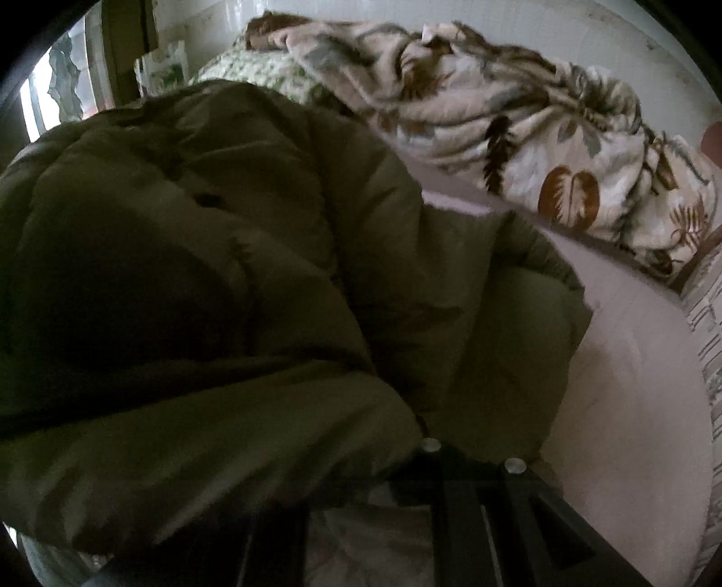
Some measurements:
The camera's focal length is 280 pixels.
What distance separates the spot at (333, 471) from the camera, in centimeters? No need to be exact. Around 6 cm
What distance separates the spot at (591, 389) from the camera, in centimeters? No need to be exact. Around 23 cm
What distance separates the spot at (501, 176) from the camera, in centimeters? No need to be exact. Around 37 cm
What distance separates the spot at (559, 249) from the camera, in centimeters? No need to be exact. Around 35 cm
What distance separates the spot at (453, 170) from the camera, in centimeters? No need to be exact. Around 39 cm
